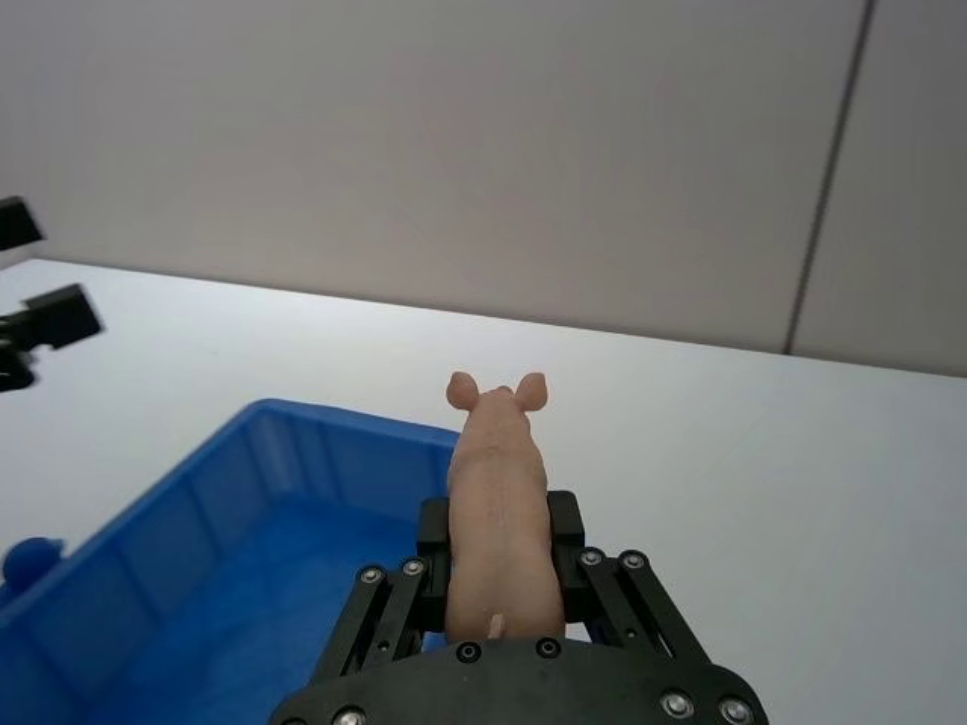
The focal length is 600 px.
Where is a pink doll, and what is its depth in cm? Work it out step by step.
Position in the image: (497, 468)
Edge pixels: (451, 505), (546, 505)
Apparent size = 546 − 451 = 95 px
Real size ≈ 2.5 cm
Depth = focal length × real size / apparent size = 600 × 2.5 / 95 = 15.8 cm
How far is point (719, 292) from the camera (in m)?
0.502
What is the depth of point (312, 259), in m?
0.659
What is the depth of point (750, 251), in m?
0.476
